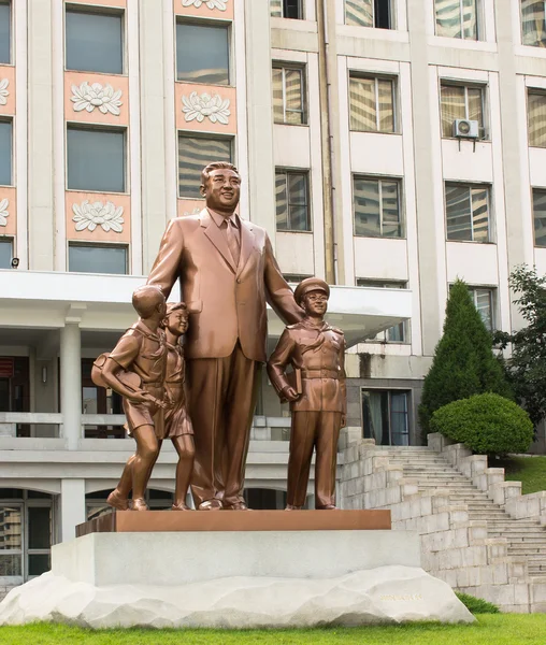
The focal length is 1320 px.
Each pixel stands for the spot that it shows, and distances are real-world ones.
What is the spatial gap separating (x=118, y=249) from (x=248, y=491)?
255 inches

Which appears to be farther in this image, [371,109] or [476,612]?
[371,109]

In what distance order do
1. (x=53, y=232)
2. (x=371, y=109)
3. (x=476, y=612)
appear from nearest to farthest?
1. (x=476, y=612)
2. (x=53, y=232)
3. (x=371, y=109)

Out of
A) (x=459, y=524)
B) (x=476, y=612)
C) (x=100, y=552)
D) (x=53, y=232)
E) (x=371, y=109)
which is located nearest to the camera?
(x=100, y=552)

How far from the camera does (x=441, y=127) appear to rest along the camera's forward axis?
36.1 meters

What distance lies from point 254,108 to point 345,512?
863 inches

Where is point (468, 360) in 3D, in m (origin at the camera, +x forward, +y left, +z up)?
(32.16, -4.74, -0.93)

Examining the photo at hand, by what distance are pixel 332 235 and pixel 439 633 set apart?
24.4 metres

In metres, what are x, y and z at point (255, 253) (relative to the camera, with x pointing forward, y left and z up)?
(11.79, 0.16, 0.62)

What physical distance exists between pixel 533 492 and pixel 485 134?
12.9m

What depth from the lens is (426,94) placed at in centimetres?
3600

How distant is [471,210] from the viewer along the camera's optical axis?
36062mm

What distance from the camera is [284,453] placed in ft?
91.1

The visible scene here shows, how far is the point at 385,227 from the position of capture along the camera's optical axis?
3522 cm

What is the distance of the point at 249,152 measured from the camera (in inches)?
1256

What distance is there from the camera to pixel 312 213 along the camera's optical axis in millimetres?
34438

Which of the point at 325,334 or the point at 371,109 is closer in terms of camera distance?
the point at 325,334

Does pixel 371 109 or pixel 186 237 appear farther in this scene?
pixel 371 109

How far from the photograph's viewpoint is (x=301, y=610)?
1038 cm

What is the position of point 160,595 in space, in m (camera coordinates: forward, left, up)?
(10.27, 0.87, -2.11)

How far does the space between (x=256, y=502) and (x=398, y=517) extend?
7.06 metres

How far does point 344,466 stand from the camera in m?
28.6

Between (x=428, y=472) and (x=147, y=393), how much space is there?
18.5 m
